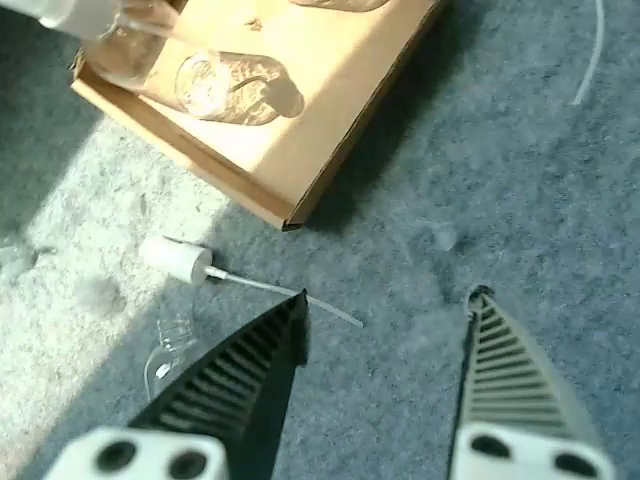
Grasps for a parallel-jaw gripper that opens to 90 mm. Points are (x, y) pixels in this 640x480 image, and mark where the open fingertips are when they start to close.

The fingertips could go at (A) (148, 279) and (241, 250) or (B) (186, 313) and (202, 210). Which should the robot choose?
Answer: B

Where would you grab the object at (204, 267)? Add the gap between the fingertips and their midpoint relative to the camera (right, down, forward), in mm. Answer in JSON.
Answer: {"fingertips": [[184, 295], [201, 227]], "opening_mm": 46, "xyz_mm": [-80, 14, 285]}

